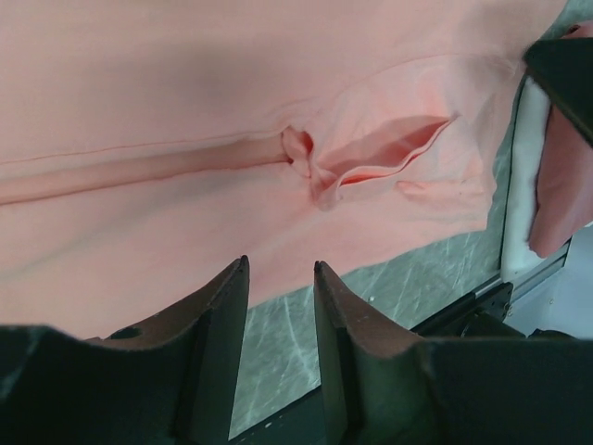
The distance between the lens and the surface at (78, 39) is 16 centimeters.
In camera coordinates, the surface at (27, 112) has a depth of 16 centimeters.
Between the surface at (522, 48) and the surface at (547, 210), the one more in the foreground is the surface at (522, 48).
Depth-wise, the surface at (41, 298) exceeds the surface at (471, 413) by 16 centimeters.
